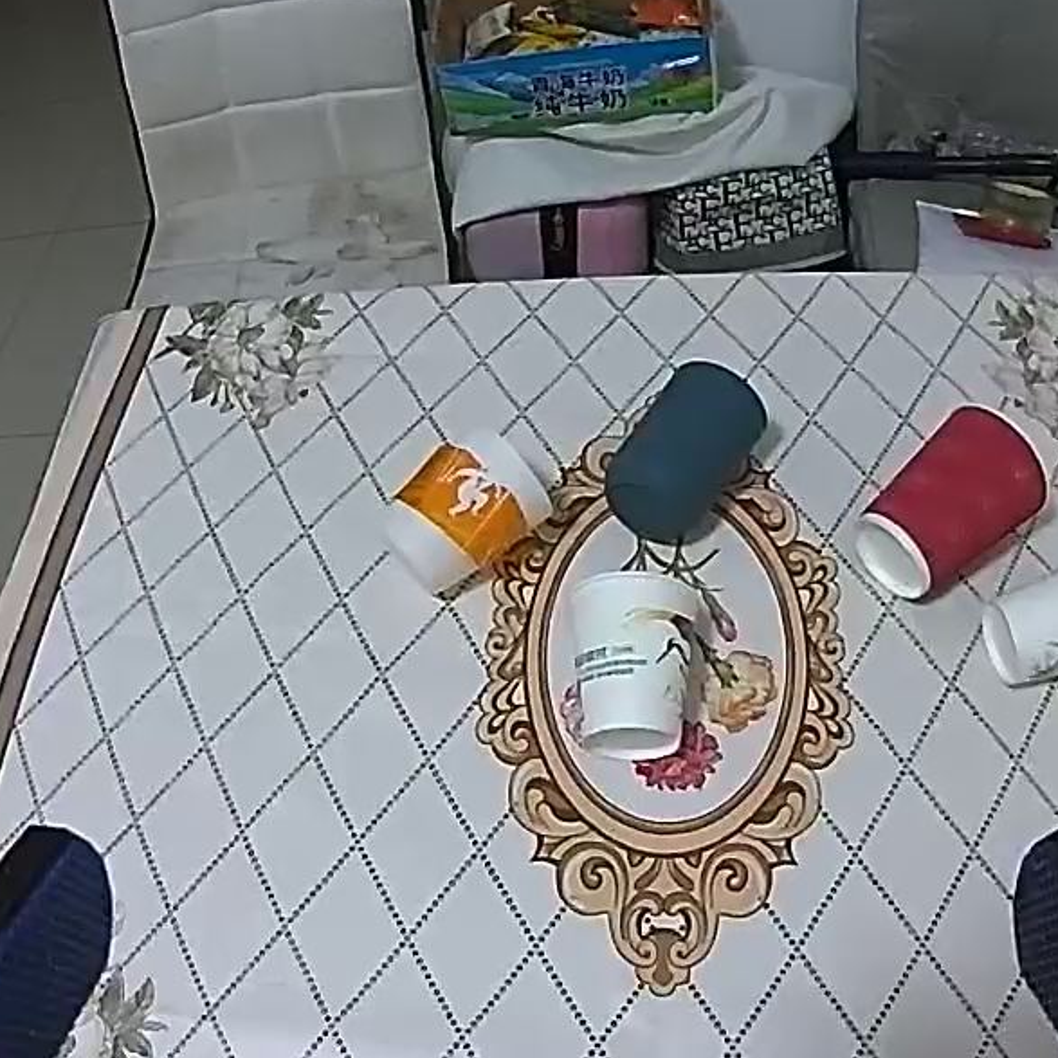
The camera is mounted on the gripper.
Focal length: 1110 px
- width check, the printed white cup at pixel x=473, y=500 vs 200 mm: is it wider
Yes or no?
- No.
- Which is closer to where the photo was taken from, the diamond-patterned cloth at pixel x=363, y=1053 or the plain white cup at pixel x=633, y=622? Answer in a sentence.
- Of the diamond-patterned cloth at pixel x=363, y=1053 and the plain white cup at pixel x=633, y=622, the one in front from the camera's view is the diamond-patterned cloth.
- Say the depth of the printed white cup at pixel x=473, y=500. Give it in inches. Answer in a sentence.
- The printed white cup at pixel x=473, y=500 appears at a camera distance of 25.4 in.
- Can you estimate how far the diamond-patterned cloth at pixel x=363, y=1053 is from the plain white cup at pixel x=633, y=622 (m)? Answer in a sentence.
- The diamond-patterned cloth at pixel x=363, y=1053 lies at a distance from the plain white cup at pixel x=633, y=622 of about 0.271 m.
